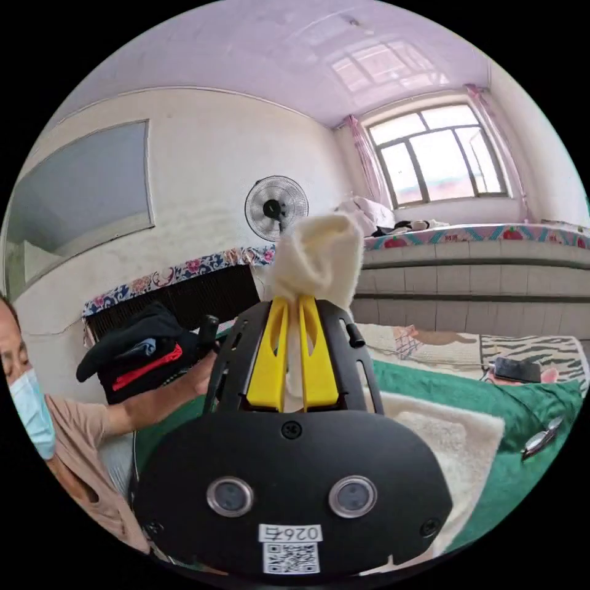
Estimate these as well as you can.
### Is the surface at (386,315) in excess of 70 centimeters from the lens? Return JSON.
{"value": true}

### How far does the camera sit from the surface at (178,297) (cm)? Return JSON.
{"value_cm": 101.3}

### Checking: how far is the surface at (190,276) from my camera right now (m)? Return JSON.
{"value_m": 1.054}

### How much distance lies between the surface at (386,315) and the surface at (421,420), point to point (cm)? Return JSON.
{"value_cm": 108.2}

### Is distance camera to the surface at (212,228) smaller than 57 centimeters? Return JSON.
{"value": false}

